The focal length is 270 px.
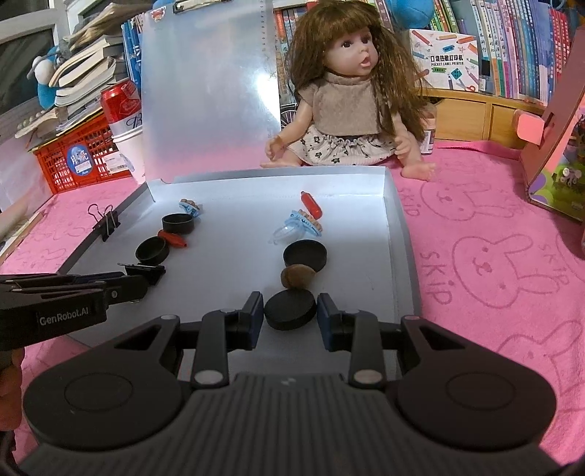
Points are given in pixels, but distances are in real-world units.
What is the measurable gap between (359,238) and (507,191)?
221 mm

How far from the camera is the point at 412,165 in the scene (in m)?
0.291

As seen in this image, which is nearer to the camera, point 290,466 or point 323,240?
point 290,466

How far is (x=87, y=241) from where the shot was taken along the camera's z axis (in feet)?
0.772

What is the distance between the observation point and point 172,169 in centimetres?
38.5

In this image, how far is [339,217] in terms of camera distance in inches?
9.90

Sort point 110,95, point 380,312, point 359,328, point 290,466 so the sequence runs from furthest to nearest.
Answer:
1. point 110,95
2. point 380,312
3. point 359,328
4. point 290,466

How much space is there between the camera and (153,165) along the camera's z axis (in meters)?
0.384

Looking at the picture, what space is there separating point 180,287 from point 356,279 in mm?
139

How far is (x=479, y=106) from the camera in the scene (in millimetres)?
323

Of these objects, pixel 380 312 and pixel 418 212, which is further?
pixel 418 212

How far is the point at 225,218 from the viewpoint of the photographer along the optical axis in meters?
0.275

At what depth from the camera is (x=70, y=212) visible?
397mm

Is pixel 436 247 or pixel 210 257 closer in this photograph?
pixel 436 247

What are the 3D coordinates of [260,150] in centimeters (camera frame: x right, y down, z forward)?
(-4.0, -11.3, 36.4)

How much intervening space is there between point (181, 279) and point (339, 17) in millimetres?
318

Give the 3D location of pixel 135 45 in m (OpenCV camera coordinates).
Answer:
(-0.266, -0.325, 0.333)

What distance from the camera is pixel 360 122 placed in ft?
1.048

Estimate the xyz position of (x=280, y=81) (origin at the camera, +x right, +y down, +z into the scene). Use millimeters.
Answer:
(-12, -218, 352)

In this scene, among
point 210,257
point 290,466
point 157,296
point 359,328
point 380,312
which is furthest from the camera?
point 210,257

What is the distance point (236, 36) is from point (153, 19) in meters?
0.164

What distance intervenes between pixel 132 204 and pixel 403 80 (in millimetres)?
376

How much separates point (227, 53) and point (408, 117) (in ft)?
0.901
